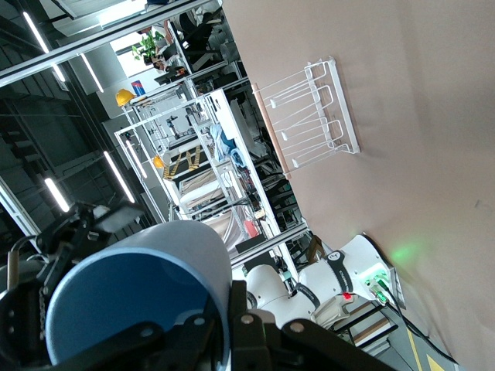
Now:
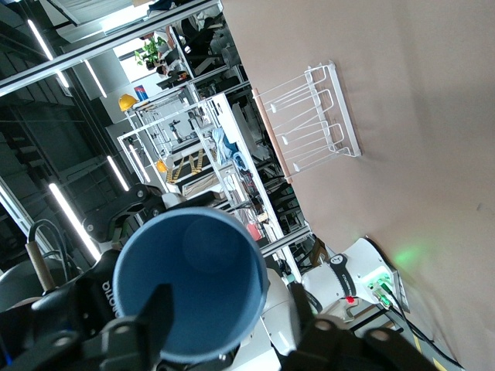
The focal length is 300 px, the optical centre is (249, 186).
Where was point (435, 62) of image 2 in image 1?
[437, 59]
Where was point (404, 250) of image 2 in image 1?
[401, 247]
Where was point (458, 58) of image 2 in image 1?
[459, 54]
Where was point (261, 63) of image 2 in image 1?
[261, 59]
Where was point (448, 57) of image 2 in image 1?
[450, 53]
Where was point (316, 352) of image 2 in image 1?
on the gripper
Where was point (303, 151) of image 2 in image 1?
[302, 147]
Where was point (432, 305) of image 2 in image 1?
[428, 302]
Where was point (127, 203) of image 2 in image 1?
moved
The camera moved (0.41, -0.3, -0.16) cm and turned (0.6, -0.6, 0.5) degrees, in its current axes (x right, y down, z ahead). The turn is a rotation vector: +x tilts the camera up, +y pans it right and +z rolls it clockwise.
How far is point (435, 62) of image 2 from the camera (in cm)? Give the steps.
Same point in image 1: (437, 59)
Lens distortion: small
Without the rotation = (437, 59) rotated by (-0.6, 0.6, -0.5) degrees = (439, 60)
Disparity in x = 439 - 435 = 4 px, too small to triangulate
Depth ≈ 42.1 cm
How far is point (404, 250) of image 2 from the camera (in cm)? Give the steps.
Same point in image 1: (401, 247)
Lens distortion: small
Without the rotation = (401, 247) rotated by (-0.6, 0.6, -0.5) degrees = (406, 249)
Disparity in x = 406 - 404 = 2 px, too small to triangulate
Depth ≈ 73.4 cm
